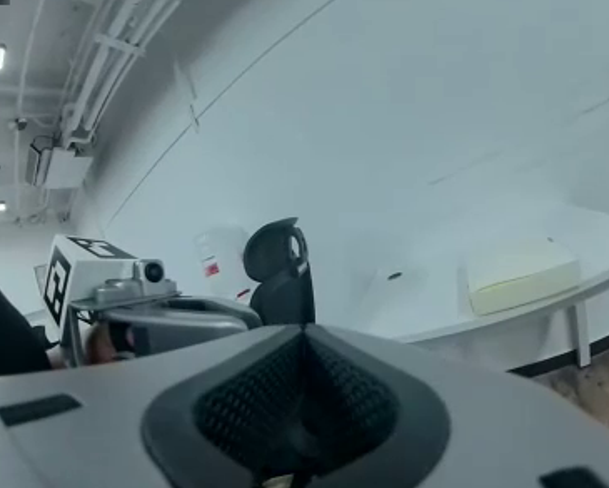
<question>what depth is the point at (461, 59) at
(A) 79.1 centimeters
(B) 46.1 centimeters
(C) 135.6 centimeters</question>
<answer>(A) 79.1 centimeters</answer>
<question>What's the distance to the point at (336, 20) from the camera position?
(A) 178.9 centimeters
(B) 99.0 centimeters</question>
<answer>(B) 99.0 centimeters</answer>
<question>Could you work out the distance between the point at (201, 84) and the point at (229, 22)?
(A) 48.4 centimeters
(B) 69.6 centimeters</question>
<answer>(A) 48.4 centimeters</answer>
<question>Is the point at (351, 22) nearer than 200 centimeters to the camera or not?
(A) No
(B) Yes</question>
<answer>(B) Yes</answer>
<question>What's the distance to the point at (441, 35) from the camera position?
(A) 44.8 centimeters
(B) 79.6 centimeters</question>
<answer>(B) 79.6 centimeters</answer>
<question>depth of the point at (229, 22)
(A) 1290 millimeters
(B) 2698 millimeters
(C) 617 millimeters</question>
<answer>(A) 1290 millimeters</answer>
